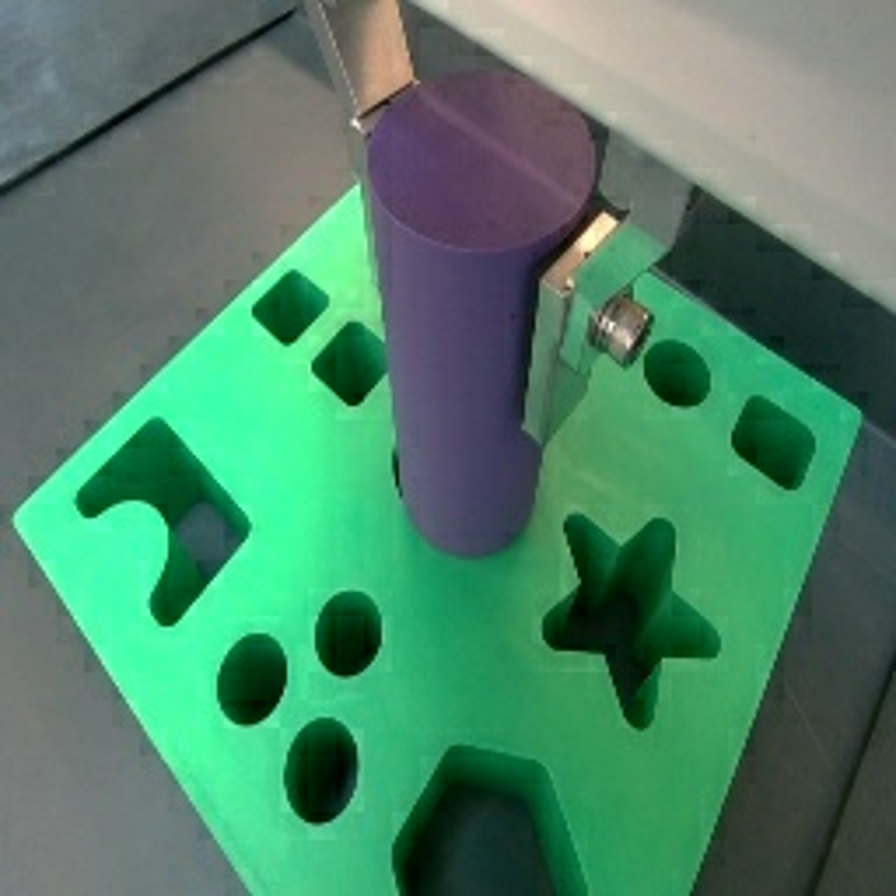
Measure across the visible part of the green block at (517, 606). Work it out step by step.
Actual span ≈ 24.2 cm
Opposite edges: (81, 450), (760, 694)
Span in the image = √((760 - 81)² + (694 - 450)²) = 722 px
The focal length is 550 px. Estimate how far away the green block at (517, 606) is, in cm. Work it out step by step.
Distance = focal length × actual span / span in the image = 550 × 24.2 / 722 = 18.4 cm
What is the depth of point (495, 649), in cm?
17.0
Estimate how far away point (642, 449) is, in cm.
20.1
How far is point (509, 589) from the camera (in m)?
0.18
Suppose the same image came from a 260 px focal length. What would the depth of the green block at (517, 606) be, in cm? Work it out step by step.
Distance = focal length × actual span / span in the image = 260 × 24.2 / 722 = 8.7 cm
